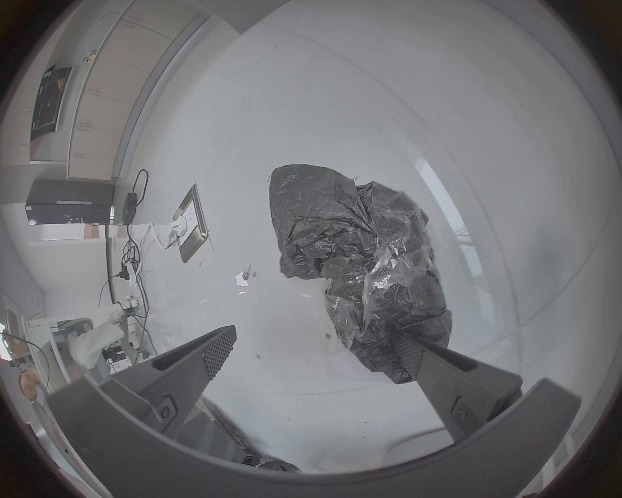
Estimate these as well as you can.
<question>From the surface at (357, 168), how far is the surface at (241, 384) in mm? Write numbers in words.</question>
<answer>three hundred seventy-eight millimetres</answer>
<question>Can you tell me whether the surface at (357, 168) or the surface at (250, 104) is closer to the camera?</question>
<answer>the surface at (357, 168)</answer>
<question>What's the camera's distance to the surface at (258, 332) in mm? Write numbers in words.</question>
<answer>two hundred seven millimetres</answer>
<question>Along the viewing direction, how far away is the surface at (238, 346) in mm? Write numbers in words.</question>
<answer>two hundred twenty-nine millimetres</answer>
<question>Quick one: depth of the surface at (228, 281) in mm? Write numbers in words.</question>
<answer>two hundred twenty-seven millimetres</answer>
